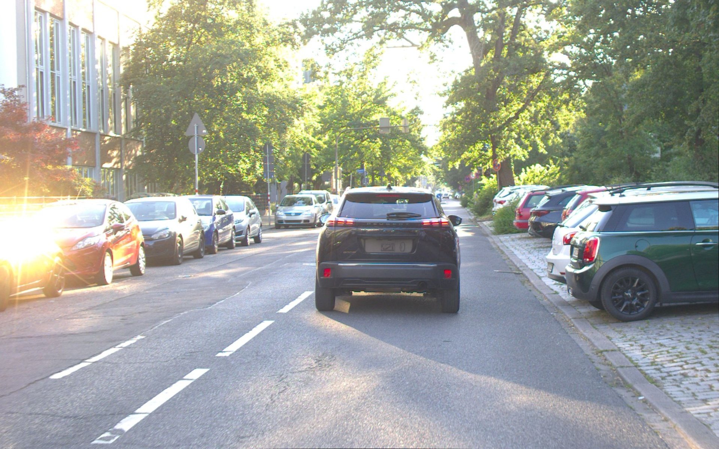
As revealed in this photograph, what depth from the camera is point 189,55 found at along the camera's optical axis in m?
59.8

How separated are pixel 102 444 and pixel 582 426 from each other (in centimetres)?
304

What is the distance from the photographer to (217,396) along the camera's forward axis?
9.33 meters

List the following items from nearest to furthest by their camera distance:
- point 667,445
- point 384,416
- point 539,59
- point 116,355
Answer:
point 667,445
point 384,416
point 116,355
point 539,59

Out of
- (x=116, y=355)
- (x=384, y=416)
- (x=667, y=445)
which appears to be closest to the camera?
(x=667, y=445)

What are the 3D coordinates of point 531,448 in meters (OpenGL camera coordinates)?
(1.02, -1.34, -7.55)

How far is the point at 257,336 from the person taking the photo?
1302 cm

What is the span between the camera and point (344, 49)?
58.7m

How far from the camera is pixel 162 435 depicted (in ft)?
25.6

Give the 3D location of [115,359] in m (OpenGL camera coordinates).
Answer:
(-2.14, -1.23, -11.36)

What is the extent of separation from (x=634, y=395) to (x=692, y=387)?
22.5 inches

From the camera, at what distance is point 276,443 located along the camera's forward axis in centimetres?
756

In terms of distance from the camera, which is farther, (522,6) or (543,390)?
(522,6)

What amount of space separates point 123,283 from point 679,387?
13018 millimetres

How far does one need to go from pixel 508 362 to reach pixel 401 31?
1977 inches

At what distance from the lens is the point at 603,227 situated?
1499 cm

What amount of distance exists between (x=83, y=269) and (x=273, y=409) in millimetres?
13018

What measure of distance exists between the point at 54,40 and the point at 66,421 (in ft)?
148

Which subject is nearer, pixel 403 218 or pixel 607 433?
pixel 607 433

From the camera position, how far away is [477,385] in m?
9.97

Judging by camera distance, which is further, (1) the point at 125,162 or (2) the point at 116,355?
(1) the point at 125,162

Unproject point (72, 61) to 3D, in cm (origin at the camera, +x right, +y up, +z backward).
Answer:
(-1191, 659, -5373)

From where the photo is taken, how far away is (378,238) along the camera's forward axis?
1478 cm
